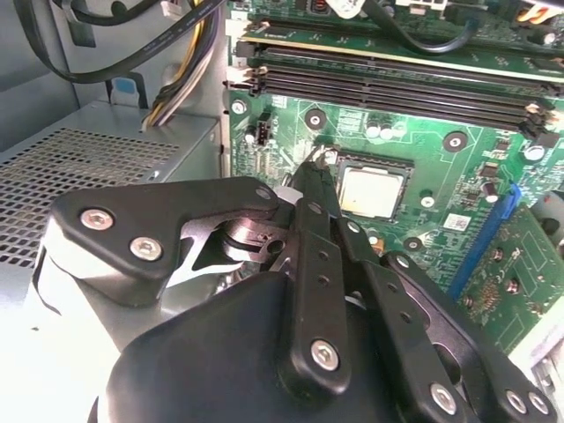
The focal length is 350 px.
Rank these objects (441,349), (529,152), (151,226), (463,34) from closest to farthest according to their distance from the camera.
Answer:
(151,226) → (441,349) → (463,34) → (529,152)

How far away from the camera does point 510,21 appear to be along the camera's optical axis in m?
0.131

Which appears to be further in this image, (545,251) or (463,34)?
(545,251)

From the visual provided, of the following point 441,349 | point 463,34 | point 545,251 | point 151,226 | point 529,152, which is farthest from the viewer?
point 529,152

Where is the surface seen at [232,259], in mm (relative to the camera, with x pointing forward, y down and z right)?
(113, 16, -16)

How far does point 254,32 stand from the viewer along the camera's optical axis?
0.477 feet

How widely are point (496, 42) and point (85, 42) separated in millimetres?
219

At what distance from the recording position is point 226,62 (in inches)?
7.61

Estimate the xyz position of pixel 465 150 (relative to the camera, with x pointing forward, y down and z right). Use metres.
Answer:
(0.185, -0.032, 0.099)

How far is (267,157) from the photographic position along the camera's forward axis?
21.3 centimetres

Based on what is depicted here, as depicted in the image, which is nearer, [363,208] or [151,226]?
[151,226]

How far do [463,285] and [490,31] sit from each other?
0.493 ft

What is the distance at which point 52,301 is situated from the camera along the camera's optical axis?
74 mm

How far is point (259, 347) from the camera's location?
0.067 metres

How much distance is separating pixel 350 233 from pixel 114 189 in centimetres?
7.6

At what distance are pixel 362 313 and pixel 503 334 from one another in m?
0.129

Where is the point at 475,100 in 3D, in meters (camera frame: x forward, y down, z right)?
(0.164, -0.052, 0.092)

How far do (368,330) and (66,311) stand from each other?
68 mm

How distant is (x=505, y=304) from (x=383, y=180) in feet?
0.291

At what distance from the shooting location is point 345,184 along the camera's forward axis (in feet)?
0.675

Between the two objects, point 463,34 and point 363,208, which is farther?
point 363,208

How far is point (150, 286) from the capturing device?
0.070 m

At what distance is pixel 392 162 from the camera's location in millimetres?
195
